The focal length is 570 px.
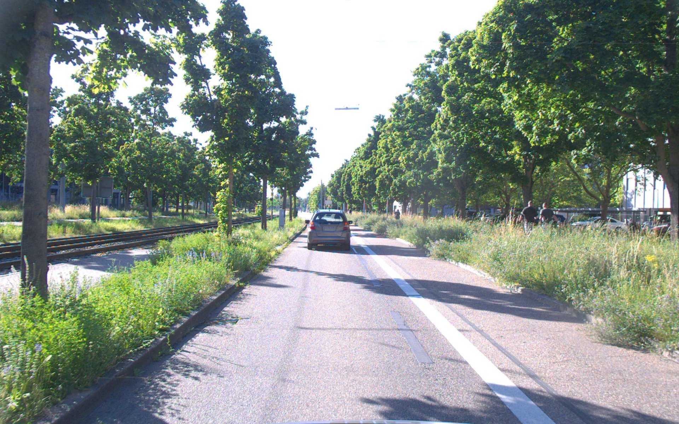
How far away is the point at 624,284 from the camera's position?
26.6 ft

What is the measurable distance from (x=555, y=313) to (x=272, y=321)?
4.30 m

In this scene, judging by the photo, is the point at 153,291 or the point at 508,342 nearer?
the point at 508,342

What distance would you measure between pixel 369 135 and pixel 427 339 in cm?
7232

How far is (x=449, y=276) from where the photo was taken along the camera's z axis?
1351 centimetres

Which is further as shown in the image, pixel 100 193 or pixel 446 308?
pixel 100 193

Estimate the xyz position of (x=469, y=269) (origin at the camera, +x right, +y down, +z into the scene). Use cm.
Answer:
(331, 154, 1522)

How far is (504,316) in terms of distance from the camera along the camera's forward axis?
334 inches

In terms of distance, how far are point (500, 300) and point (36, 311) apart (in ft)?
24.0

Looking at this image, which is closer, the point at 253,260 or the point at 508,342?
the point at 508,342

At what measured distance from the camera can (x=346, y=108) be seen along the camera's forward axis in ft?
124

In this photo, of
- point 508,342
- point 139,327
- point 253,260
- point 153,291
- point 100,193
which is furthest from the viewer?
point 100,193

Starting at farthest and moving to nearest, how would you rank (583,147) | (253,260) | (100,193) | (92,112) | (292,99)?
1. (100,193)
2. (92,112)
3. (292,99)
4. (583,147)
5. (253,260)

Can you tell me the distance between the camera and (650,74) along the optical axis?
18883 mm

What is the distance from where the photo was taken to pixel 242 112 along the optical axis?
16788 mm

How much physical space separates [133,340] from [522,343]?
4351 millimetres

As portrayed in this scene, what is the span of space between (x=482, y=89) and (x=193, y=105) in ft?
60.5

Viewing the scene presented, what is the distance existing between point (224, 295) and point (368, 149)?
66.5 meters

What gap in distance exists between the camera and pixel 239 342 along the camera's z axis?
6.69 m

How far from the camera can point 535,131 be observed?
19.6 metres

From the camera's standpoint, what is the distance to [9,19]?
533 cm

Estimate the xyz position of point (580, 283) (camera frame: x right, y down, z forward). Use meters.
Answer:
(3.91, 1.19, 9.49)

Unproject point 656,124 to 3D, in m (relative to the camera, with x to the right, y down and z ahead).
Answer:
(10.11, -2.60, 18.51)
